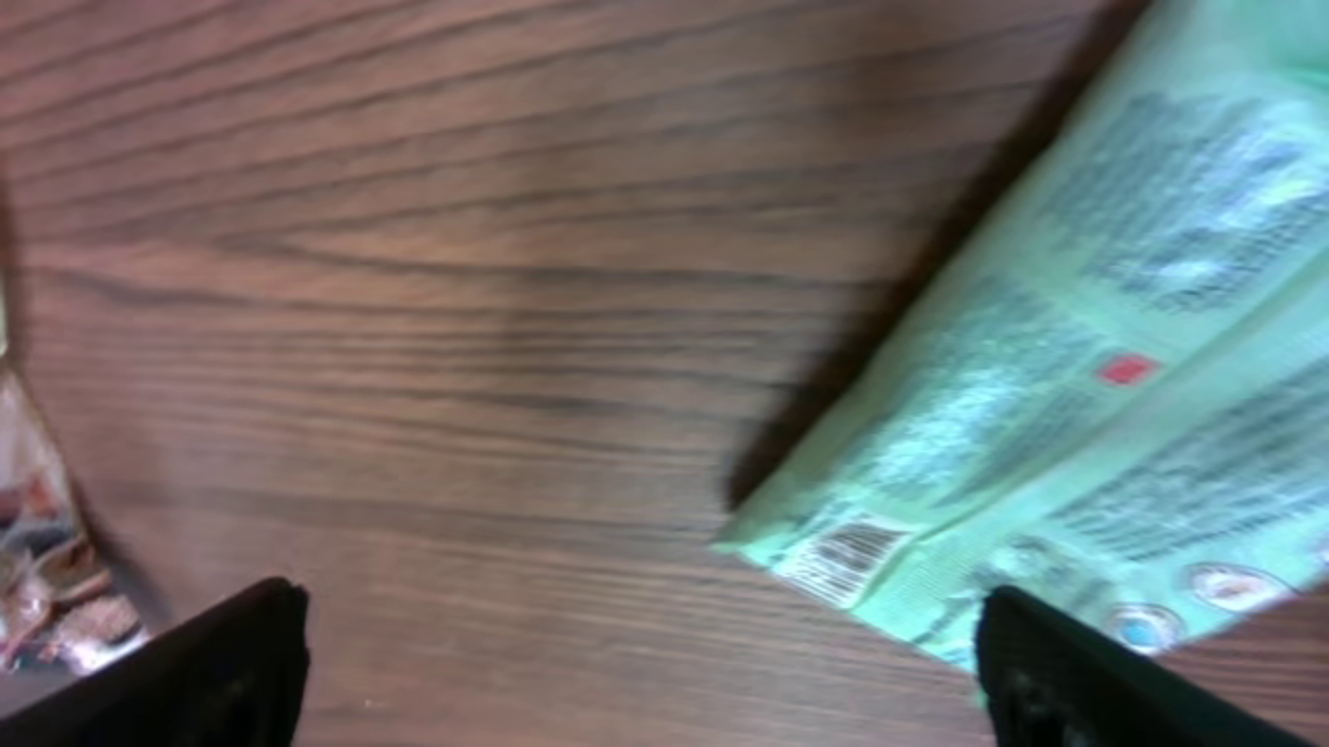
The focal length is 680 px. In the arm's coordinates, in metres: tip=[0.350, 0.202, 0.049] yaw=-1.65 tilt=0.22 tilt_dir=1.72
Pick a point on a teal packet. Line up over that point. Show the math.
Teal packet: at (1068, 449)
Spot straight below the gripper: (714, 420)
Error right in the picture ~ 0.061 m
Error up in the picture ~ 0.012 m (measured in the arm's xy plane; from this camera angle, the point appears below the landing spot)
Picture right, in the arm's axes = (cos(yaw), sin(yaw)) = (cos(-1.65), sin(-1.65)) = (-0.079, -0.997)
Picture up, in the arm's axes = (-sin(yaw), cos(yaw)) = (0.997, -0.079)
Move = error right * picture right + error up * picture up = 0.061 * (-0.079, -0.997) + 0.012 * (0.997, -0.079) = (0.007, -0.062) m
Goal = tip + move = (0.350, 0.202) + (0.007, -0.062) = (0.357, 0.140) m
Distance to move = sqrt(0.007**2 + (-0.062)**2) = 0.062 m
Lined up to begin with (within 0.02 m)? 0.062 >= 0.02, so no
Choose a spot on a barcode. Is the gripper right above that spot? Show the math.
Barcode: at (833, 561)
Spot straight below the gripper: (714, 420)
Error right in the picture ~ 0.027 m
Error up in the picture ~ -0.023 m
Picture right, in the arm's axes = (cos(yaw), sin(yaw)) = (cos(-1.65), sin(-1.65)) = (-0.079, -0.997)
Picture up, in the arm's axes = (-sin(yaw), cos(yaw)) = (0.997, -0.079)
Move = error right * picture right + error up * picture up = 0.027 * (-0.079, -0.997) + (-0.023) * (0.997, -0.079) = (-0.025, -0.025) m
Goal = tip + move = (0.350, 0.202) + (-0.025, -0.025) = (0.325, 0.177) m
Distance to move = sqrt((-0.025)**2 + (-0.025)**2) = 0.035 m
Lined up (within 0.02 m)? 0.035 >= 0.02, so no
